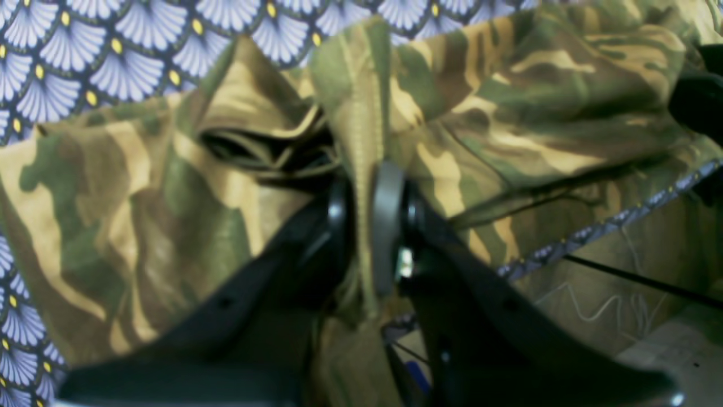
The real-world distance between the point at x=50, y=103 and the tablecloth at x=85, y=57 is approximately 2.7 centimetres.
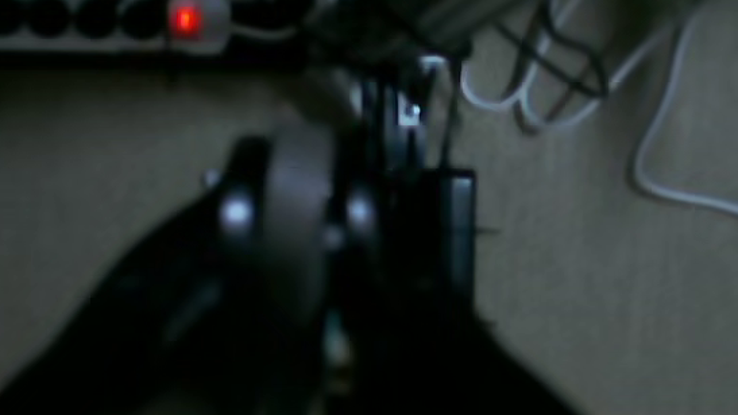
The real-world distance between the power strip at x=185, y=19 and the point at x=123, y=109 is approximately 13.5 centimetres.
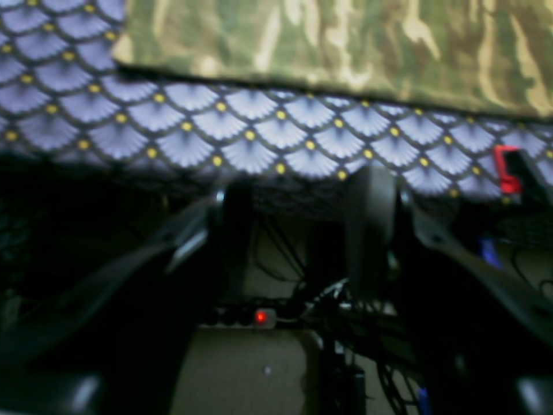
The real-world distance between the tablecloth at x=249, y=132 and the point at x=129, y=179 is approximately 8.0 centimetres.
